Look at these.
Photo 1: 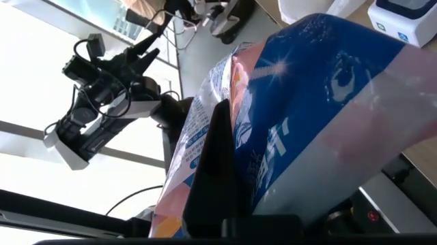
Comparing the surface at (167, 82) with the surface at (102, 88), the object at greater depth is the surface at (167, 82).
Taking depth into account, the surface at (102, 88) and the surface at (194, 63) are 2.34 m apart.
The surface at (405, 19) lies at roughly 0.31 m from the camera.
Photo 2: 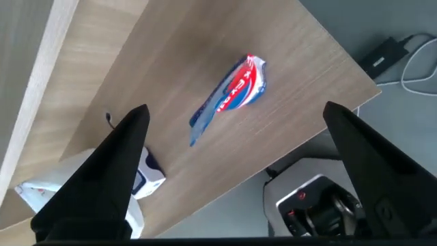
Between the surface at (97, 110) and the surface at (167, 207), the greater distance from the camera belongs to the surface at (97, 110).
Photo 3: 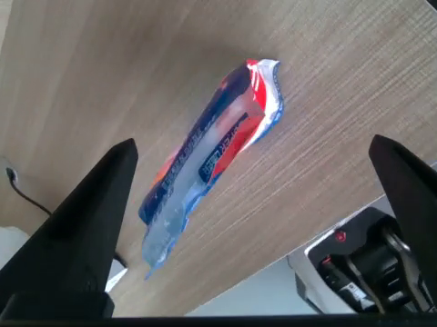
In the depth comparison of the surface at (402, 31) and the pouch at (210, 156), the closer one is the pouch at (210, 156).
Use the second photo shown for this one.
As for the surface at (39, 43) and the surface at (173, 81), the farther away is the surface at (173, 81).
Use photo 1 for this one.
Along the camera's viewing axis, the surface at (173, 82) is 2.96 m out.
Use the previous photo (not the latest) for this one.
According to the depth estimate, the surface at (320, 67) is 0.37 m from the camera.
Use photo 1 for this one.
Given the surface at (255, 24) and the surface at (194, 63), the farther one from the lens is the surface at (194, 63).
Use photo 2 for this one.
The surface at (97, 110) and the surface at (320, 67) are 0.68 m apart.
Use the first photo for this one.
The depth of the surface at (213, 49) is 2.48 m.
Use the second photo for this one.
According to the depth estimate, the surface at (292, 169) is 1.08 m from the camera.
